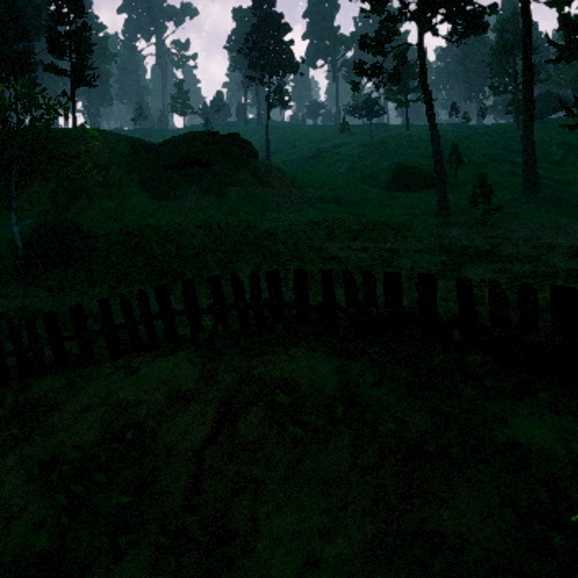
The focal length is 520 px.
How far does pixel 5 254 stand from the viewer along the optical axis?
102 ft

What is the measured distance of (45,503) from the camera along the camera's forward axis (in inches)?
312

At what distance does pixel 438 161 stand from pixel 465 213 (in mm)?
4469

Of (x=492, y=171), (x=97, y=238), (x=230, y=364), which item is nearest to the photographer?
(x=230, y=364)

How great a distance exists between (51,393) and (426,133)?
74237 mm

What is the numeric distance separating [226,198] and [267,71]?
1446 inches

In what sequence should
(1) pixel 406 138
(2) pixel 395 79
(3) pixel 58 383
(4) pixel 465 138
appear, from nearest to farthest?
(3) pixel 58 383 < (2) pixel 395 79 < (4) pixel 465 138 < (1) pixel 406 138

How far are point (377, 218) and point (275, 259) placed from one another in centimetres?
1425

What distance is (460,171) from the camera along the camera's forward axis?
58877 mm

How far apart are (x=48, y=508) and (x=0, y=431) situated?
235 centimetres

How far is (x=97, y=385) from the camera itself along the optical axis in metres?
9.60

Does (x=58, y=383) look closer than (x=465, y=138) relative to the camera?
Yes

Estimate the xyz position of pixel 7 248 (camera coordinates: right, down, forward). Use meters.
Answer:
(-18.23, -2.64, 32.34)

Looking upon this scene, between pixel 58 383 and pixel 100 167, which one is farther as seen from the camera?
pixel 100 167

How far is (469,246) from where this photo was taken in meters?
29.4

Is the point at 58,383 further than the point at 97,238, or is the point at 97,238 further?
the point at 97,238

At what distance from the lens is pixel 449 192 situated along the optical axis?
50778mm

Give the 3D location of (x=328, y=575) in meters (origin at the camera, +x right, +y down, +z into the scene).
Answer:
(0.36, 2.80, 5.79)

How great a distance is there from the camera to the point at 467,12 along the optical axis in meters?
37.8

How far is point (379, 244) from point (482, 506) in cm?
2800

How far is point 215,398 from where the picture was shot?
8.15 m

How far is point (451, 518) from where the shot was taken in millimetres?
5621

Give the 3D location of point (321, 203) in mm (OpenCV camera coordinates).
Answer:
(2813, -7554, 45538)
